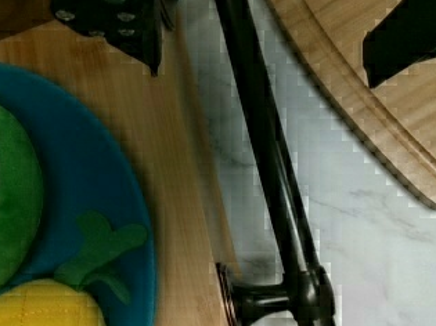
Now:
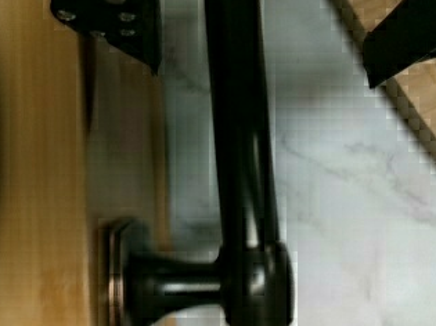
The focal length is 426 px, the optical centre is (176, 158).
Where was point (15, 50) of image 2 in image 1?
[161, 178]
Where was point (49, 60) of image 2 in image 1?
[180, 181]
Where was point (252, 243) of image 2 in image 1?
[303, 269]
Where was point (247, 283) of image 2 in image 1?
[304, 294]
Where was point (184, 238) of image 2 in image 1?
[248, 272]
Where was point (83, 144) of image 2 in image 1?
[206, 224]
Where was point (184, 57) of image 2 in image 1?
[228, 144]
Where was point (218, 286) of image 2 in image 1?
[286, 298]
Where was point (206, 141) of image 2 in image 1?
[253, 201]
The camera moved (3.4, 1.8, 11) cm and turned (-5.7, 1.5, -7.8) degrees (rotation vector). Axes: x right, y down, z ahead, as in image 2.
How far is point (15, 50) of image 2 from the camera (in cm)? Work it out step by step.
In image 1: (161, 178)
Lens distortion: small
Without the rotation = (161, 178) rotated by (5.7, -1.5, 7.8) degrees = (150, 133)
Shift in x = 150 − 15 = 135 px
Pixels from centre = 150 − 176 = -26 px
Depth = (focal length × move right − pixels from centre × move ahead) / shift = (426 × 3.4 − (-26) × 11) / 135 = (1448.4 − (-286)) / 135 = 1734.4 / 135 = 12.8 cm
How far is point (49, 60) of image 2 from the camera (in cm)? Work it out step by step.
In image 1: (180, 181)
Lens distortion: small
Without the rotation = (180, 181) rotated by (5.7, -1.5, 7.8) degrees = (169, 138)
Shift in x = 169 − 49 = 120 px
Pixels from centre = 169 − 176 = -7 px
Depth = (focal length × move right − pixels from centre × move ahead) / shift = (426 × 3.4 − (-7) × 11) / 120 = (1448.4 − (-77)) / 120 = 1525.4 / 120 = 12.7 cm
